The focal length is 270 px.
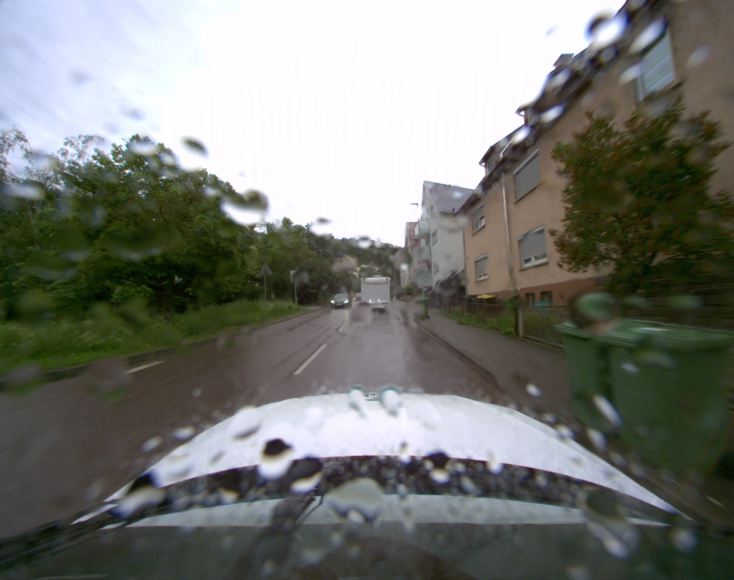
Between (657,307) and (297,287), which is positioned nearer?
(657,307)

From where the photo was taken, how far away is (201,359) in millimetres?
6405

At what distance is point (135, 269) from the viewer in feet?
33.7

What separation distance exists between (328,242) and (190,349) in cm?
5430

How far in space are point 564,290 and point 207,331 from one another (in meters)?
12.1

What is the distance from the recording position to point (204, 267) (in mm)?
9961

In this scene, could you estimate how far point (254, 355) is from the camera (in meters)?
6.78

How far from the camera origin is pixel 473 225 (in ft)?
54.3

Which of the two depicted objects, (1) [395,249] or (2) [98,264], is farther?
(1) [395,249]

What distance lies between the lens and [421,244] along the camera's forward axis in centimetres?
3357

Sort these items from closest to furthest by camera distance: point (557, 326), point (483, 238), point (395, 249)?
point (557, 326) → point (483, 238) → point (395, 249)

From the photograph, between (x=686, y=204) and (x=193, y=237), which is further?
(x=193, y=237)

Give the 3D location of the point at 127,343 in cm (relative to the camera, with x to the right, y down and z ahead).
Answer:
(-639, 143, 718)

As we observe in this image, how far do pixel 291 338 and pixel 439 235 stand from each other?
1866 cm

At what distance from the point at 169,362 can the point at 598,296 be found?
35.8 feet

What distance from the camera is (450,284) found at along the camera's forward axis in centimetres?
2101

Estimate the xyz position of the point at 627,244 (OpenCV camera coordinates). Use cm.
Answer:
(405, -69, 435)

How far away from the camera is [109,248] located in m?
8.08

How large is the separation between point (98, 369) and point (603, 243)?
33.4 feet

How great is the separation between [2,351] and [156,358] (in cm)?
290

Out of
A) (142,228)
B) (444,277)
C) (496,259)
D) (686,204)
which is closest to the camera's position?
(686,204)

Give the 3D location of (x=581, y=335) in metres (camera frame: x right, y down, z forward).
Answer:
(2.08, 0.46, 2.73)

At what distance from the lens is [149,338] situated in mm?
7743
